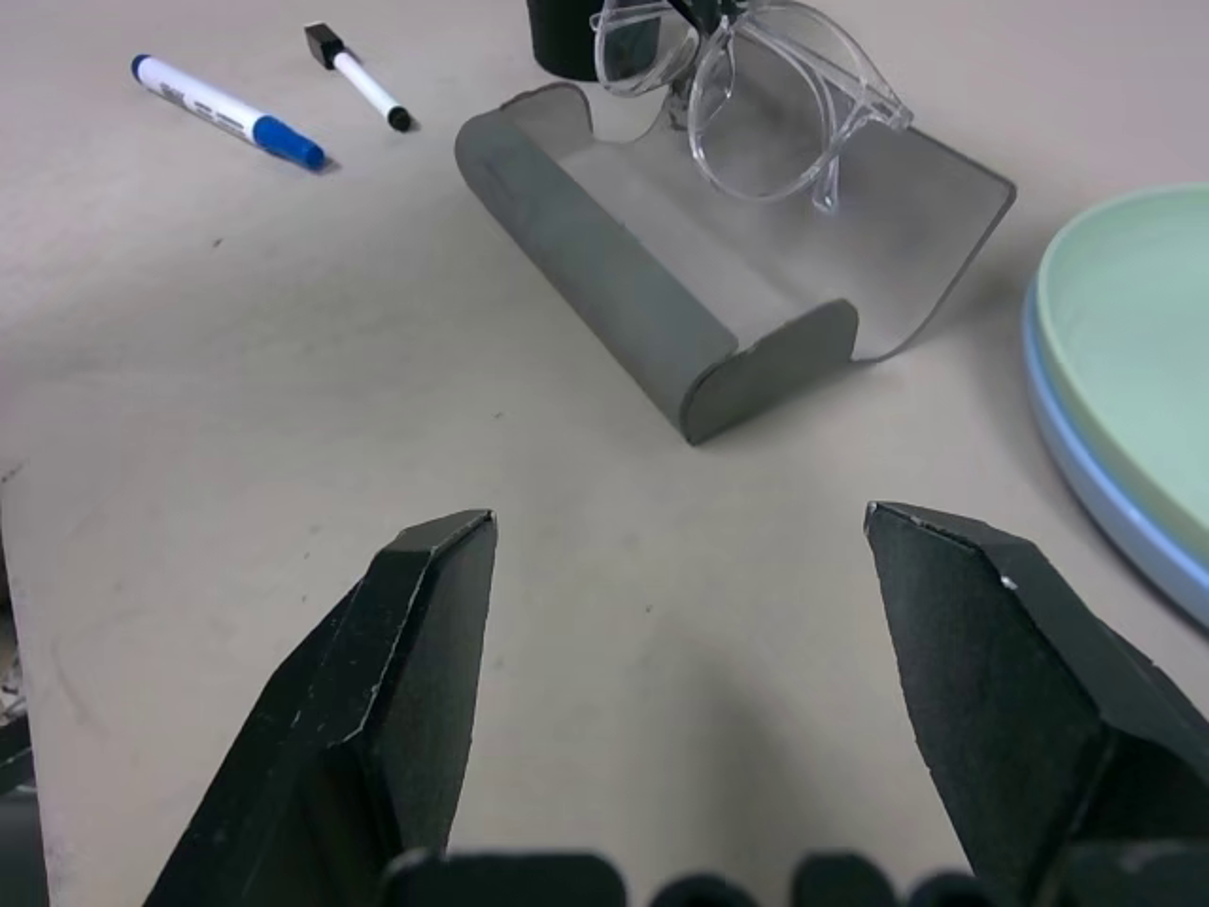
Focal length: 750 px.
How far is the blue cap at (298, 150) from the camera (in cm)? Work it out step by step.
Actual size ≈ 2.9 cm
Edges: (256, 125), (322, 164)
Apparent size = √((322 - 256)² + (164 - 125)²) = 77 px
Distance = focal length · actual size / apparent size = 750 · 2.9 / 77 = 28.2 cm
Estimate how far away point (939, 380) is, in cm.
21.2
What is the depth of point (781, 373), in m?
0.194
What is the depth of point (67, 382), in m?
0.219
